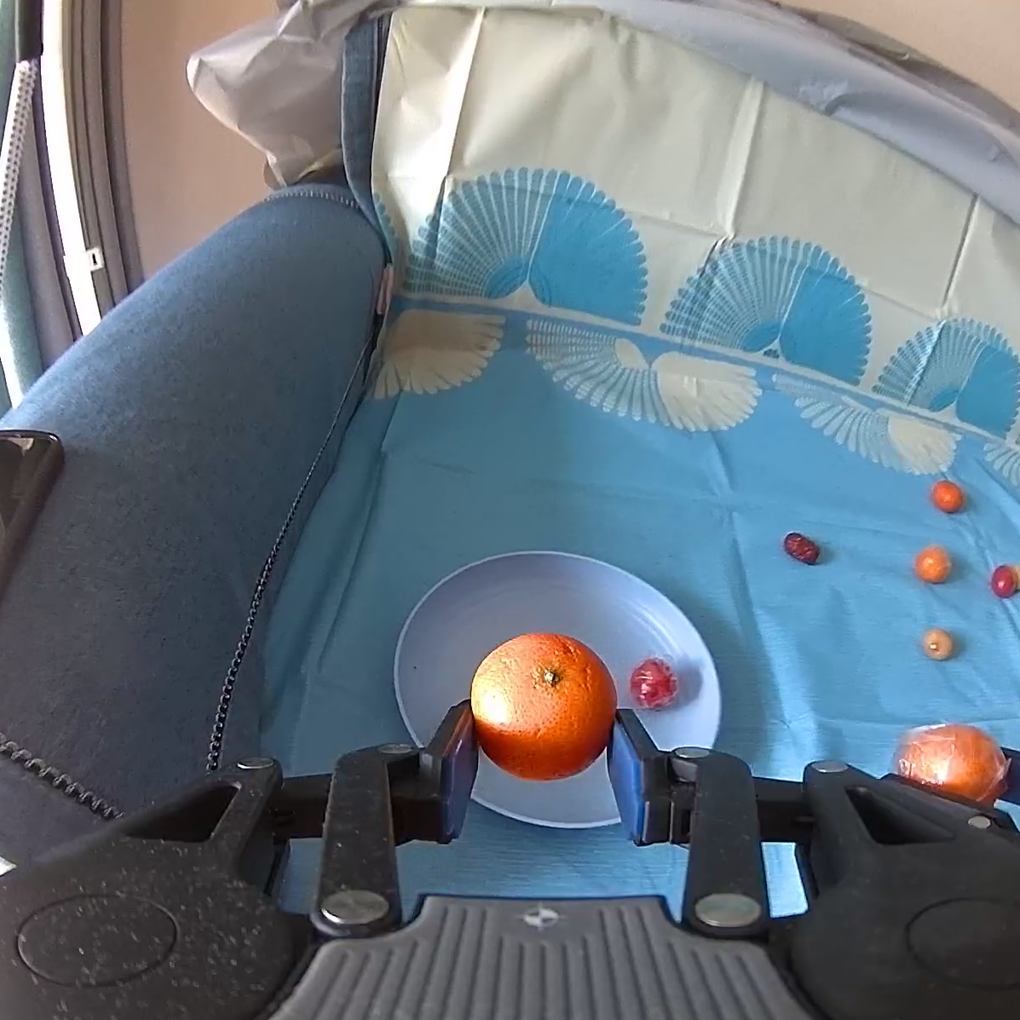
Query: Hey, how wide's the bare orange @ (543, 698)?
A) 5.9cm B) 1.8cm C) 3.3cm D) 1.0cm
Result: C)
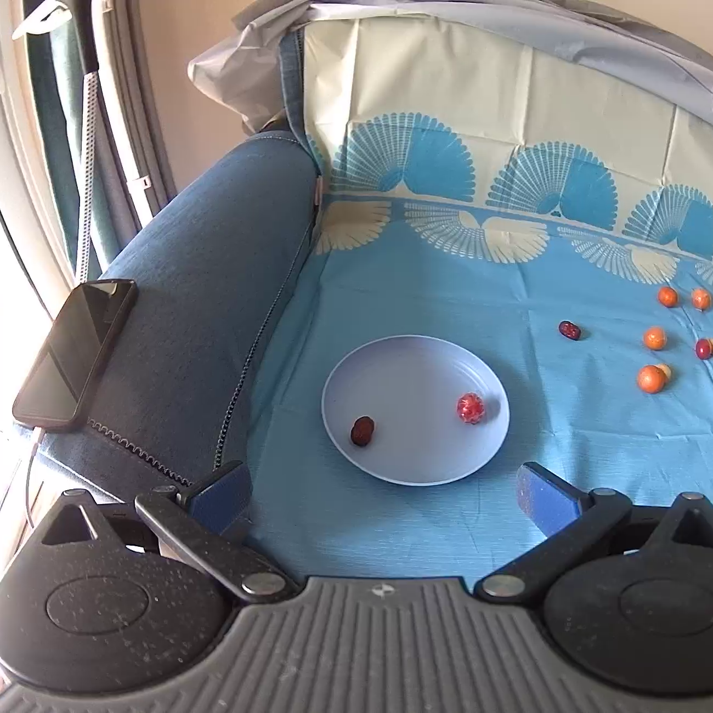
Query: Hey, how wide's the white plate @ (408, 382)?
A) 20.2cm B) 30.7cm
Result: A)
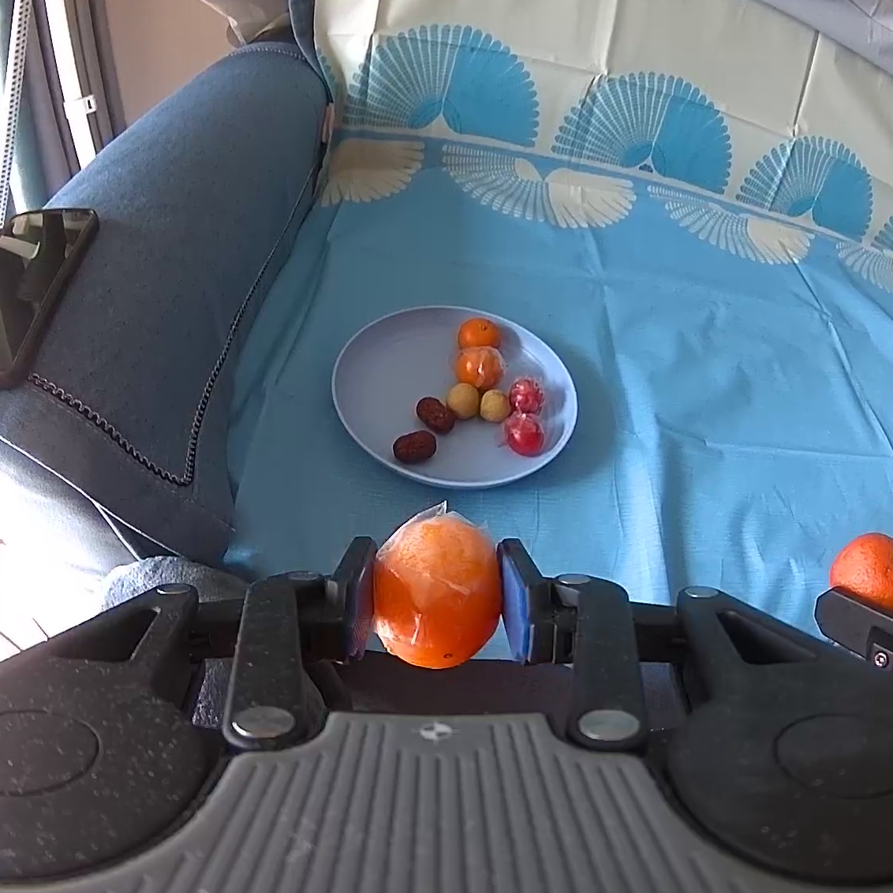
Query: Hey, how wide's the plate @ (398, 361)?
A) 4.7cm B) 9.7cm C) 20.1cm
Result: C)
